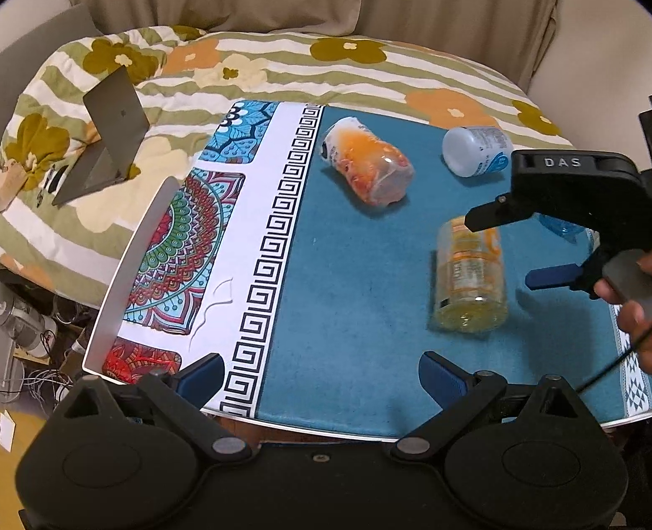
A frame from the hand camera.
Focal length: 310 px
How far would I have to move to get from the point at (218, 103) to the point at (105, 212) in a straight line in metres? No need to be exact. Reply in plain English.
Estimated: 0.41 meters.
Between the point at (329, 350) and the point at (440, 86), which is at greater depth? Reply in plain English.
Looks like the point at (440, 86).
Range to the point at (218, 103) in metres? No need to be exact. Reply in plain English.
It's about 0.72 meters away.
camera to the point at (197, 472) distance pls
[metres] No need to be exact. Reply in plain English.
0.05 meters, roughly.
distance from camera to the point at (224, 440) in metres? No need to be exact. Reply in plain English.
Around 0.06 meters.
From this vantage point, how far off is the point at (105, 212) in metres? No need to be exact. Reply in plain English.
Estimated at 0.51 meters.
